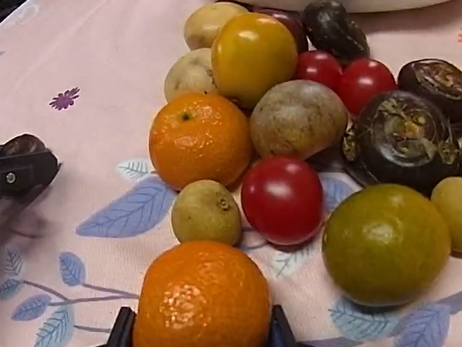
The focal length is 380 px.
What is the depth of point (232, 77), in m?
0.15
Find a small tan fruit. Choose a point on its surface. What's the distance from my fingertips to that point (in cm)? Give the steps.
Where the fingertips would meet: pixel (206, 326), depth ≈ 12.9 cm
Small tan fruit: pixel (206, 214), depth ≈ 13.7 cm
Ahead = object depth − fingertip depth = 13.7 − 12.9 = 0.8 cm
Right of the fingertips ≈ 0.0 cm
Down from the fingertips ≈ -3.9 cm
Distance = √(ahead² + right² + down²) = √(0.8² + 0.0² + (-3.9)²) = 4.0 cm
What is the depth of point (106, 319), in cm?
14.7
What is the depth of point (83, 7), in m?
0.38
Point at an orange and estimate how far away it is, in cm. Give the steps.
Position in the image: (203, 315)
Edges: (137, 307), (268, 330)
Size in pixels = √((268 − 137)² + (330 − 307)²) = 133 px
True size ≈ 3.8 cm
Distance from the camera = focal length × true size / size in pixels = 380 × 3.8 / 133 = 10.9 cm
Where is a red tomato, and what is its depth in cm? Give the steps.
Position in the image: (283, 191)
Edges: (282, 156), (282, 246)
Size in pixels = 246 − 156 = 90 px
True size ≈ 3.2 cm
Distance from the camera = focal length × true size / size in pixels = 380 × 3.2 / 90 = 13.5 cm
